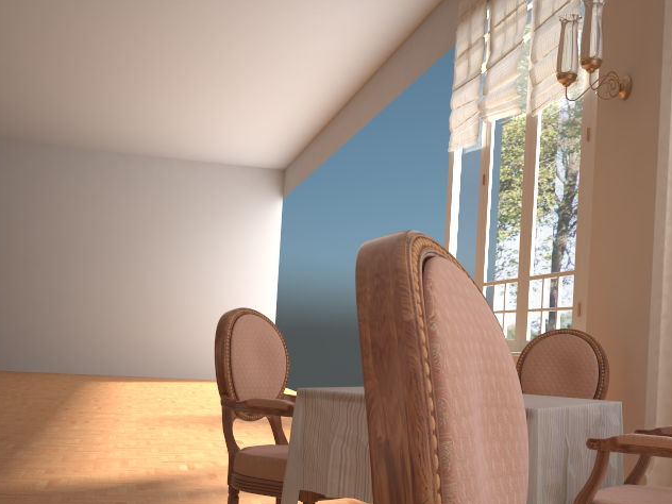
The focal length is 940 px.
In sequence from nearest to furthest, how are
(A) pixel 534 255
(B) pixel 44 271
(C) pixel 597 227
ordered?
(C) pixel 597 227 → (A) pixel 534 255 → (B) pixel 44 271

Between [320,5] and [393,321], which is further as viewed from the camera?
[320,5]

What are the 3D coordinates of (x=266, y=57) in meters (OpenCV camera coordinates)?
(-0.78, -2.20, 10.97)

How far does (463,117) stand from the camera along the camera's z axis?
7395 mm

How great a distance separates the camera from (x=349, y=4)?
29.8 feet

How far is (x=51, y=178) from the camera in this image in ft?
56.2

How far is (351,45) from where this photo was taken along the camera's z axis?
1027 centimetres

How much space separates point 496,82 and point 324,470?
4.50 meters

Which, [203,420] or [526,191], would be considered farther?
[203,420]

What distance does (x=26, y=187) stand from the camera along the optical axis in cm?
1703

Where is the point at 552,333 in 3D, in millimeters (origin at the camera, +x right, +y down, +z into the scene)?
(884, 331, 3794)

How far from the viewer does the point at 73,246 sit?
56.1 feet

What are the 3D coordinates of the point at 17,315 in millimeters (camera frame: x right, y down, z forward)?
(-5544, 1119, 16825)

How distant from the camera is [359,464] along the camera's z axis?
2.69m

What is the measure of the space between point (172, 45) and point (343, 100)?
2.66 m

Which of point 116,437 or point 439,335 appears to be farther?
point 116,437

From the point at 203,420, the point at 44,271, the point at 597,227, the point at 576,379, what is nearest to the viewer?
the point at 576,379

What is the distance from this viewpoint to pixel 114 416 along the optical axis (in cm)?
904

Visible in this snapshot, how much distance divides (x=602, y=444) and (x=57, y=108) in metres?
13.0

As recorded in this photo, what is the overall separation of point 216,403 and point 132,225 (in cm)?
673

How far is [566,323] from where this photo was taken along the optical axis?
17.8 feet

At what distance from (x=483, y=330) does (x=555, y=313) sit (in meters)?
4.83

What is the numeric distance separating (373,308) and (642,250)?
10.4ft
